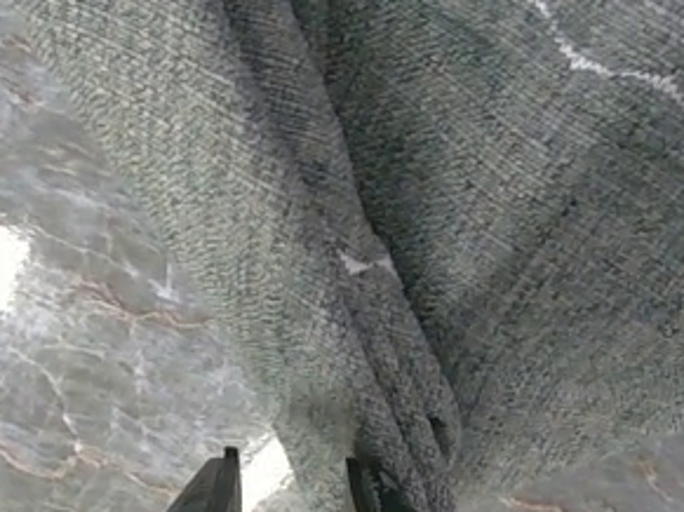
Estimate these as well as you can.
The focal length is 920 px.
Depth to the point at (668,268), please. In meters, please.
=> 0.131 meters.
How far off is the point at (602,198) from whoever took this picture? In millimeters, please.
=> 130 millimeters.
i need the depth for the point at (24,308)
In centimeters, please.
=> 19.9 centimeters.
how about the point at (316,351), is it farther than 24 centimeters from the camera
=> No.
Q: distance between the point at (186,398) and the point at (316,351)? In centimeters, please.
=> 6.9 centimeters.
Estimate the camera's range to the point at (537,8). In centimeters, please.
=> 12.7 centimeters.
